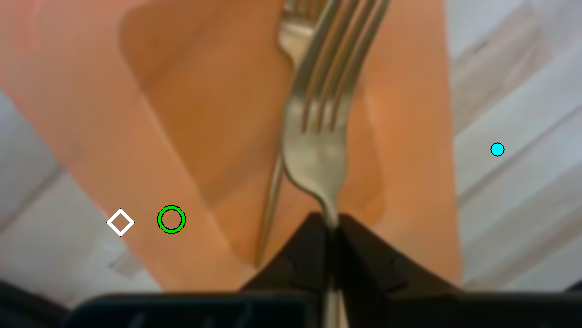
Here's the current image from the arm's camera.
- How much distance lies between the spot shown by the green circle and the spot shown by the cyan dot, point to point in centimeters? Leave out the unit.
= 21.3
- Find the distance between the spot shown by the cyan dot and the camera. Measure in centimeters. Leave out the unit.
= 20.3
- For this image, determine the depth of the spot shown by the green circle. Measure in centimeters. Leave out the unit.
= 18.8
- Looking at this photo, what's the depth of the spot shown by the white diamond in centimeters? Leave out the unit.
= 18.4
